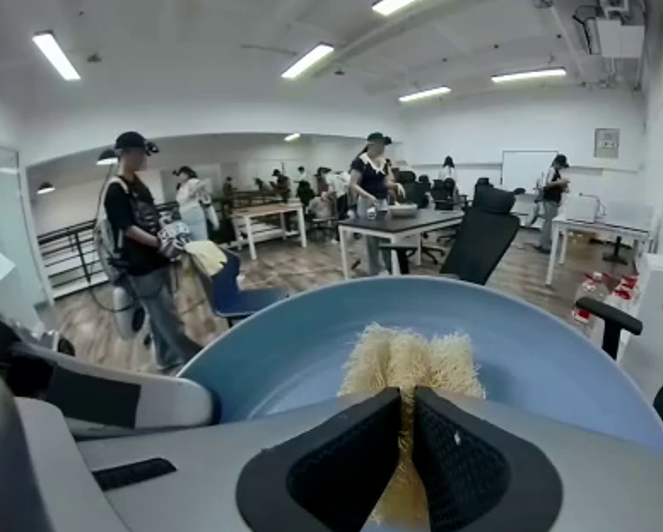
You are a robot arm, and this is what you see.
depth of the spot at (x=496, y=137)

approximately 433 cm

what is the distance from camera to the spot at (x=328, y=93) minus the distance to the spot at (x=222, y=255)

approximately 317 cm

Quick check: how far is the spot at (x=533, y=301) from the spot at (x=222, y=255)?

approximately 263 cm

Give me the range from the camera to the spot at (x=298, y=53).

approximately 395 cm

If you stretched a string from the spot at (x=328, y=93) straight to the spot at (x=496, y=137), how long would it be?

approximately 365 cm

Check whether the distance from the camera to the spot at (x=328, y=204) is below 600 cm. True or false?

true

How much distance separates the camera from the spot at (x=474, y=100)?

approximately 446 cm

